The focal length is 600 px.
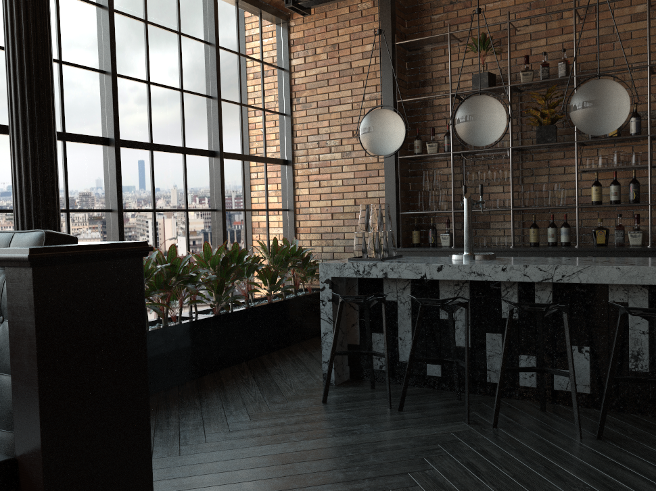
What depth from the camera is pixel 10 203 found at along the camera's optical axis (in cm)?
398

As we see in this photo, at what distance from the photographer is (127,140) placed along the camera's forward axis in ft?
15.8

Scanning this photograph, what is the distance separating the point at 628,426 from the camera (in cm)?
337

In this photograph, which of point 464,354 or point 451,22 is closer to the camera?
point 464,354

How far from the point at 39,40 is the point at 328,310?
8.27 feet

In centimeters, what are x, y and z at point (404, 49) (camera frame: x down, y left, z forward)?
(-208, -81, 637)

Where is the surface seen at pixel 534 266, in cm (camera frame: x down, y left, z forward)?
(13, -123, 360)

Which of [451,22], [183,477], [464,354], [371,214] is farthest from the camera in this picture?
[451,22]

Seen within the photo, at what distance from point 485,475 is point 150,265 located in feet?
9.19

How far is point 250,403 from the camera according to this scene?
4.00 metres

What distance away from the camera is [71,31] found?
4.39 m

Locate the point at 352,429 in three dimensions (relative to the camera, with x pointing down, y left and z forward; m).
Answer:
(1.06, -0.14, 3.45)

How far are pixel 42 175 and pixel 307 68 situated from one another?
4.32 meters

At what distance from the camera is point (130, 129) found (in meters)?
4.85

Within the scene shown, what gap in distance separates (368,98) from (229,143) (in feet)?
5.00

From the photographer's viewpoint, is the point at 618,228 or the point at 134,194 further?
the point at 618,228

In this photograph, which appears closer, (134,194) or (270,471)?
(270,471)

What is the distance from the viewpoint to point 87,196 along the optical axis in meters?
4.50

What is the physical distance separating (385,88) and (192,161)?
6.92ft

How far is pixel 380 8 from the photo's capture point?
6.10 meters

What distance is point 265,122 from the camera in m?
6.41

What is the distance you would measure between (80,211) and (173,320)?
1111mm

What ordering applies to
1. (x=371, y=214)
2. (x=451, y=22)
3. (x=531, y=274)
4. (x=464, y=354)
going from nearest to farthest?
(x=531, y=274), (x=464, y=354), (x=371, y=214), (x=451, y=22)
